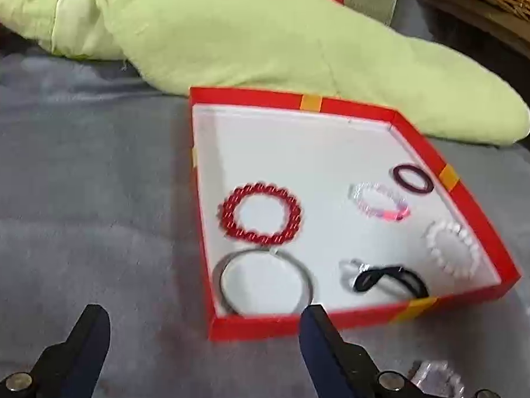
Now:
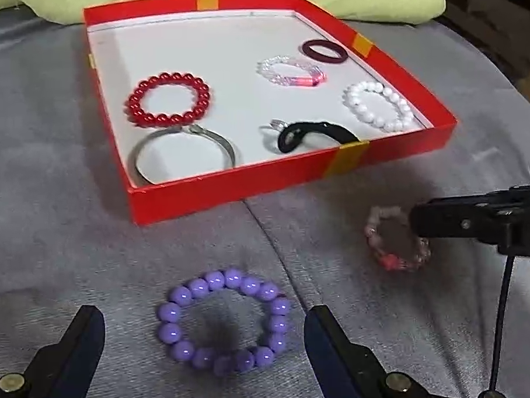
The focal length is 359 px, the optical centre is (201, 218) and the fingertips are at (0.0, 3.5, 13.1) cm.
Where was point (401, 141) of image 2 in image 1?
[465, 297]
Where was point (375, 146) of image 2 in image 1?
[441, 302]
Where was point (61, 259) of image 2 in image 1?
[133, 358]
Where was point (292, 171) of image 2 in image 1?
[362, 319]
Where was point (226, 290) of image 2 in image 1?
out of view
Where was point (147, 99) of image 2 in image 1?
[241, 208]
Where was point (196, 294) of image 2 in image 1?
out of view
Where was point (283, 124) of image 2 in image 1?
[363, 266]
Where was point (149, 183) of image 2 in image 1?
[231, 306]
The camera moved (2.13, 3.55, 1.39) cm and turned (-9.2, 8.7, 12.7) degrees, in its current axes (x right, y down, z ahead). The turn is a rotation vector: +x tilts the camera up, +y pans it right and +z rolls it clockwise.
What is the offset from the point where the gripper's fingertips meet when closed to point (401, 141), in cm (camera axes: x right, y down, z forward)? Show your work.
In image 1: (465, 297)
Lens distortion: too large to triangulate
Depth ≈ 22.1 cm
Right of the camera ≈ 14.1 cm
Down from the camera ≈ -5.4 cm
From the fingertips = (right, down, depth) - fingertips = (14.1, -5.4, 22.1) - (0.0, 3.5, 13.1) = (14.1, -8.9, 9.0) cm
Is that point where the fingertips would close? no
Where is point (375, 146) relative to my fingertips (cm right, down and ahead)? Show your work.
In image 1: (441, 302)
Lens distortion: too large to triangulate
Depth ≈ 21.3 cm
Right of the camera ≈ 11.5 cm
Down from the camera ≈ -4.7 cm
From the fingertips = (right, down, depth) - fingertips = (11.5, -4.7, 21.3) - (0.0, 3.5, 13.1) = (11.5, -8.2, 8.2) cm
Is that point where the fingertips would close? no
